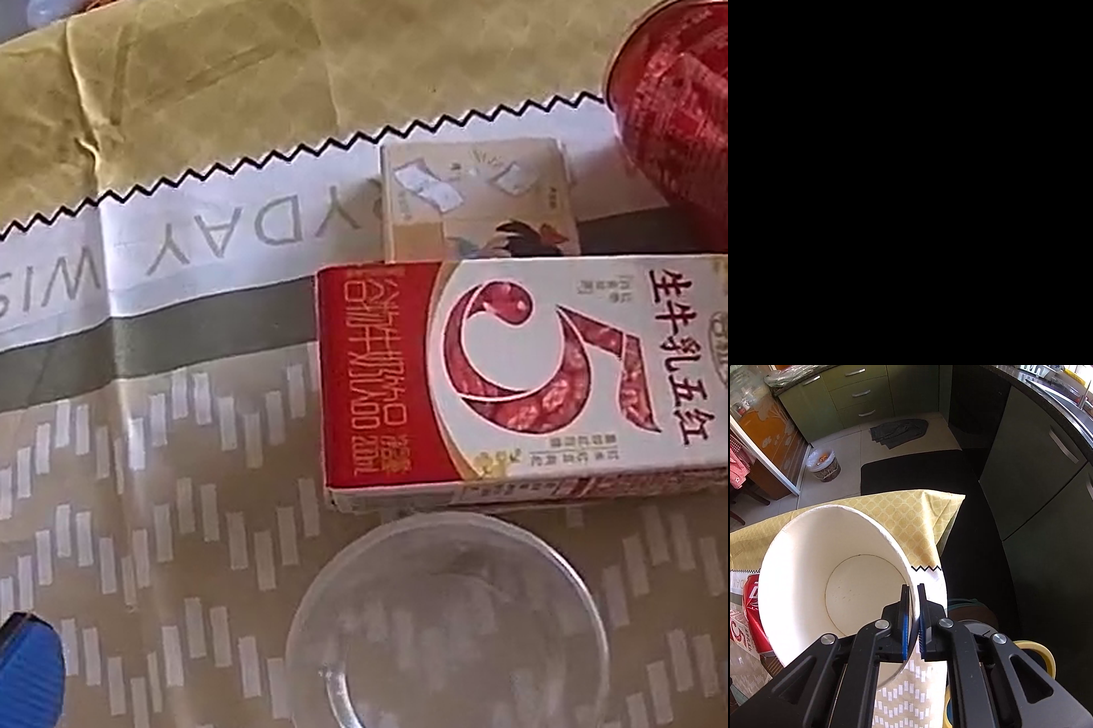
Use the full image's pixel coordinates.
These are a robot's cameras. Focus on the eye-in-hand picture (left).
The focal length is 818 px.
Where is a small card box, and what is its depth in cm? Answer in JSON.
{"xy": [479, 200], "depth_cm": 23.7}
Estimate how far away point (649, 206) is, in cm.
24.9
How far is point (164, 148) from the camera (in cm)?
27.3
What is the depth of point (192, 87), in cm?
27.4
